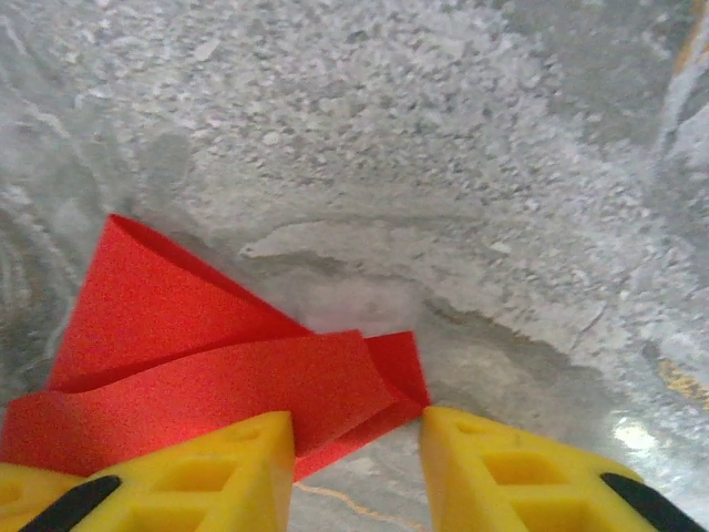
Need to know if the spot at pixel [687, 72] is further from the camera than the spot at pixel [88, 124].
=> Nope
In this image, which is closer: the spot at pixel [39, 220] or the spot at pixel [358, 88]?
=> The spot at pixel [358, 88]
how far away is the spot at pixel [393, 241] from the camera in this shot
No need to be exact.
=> Approximately 8 cm
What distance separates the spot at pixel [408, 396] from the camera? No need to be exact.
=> Approximately 9 cm
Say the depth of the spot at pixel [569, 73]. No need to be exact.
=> Approximately 7 cm
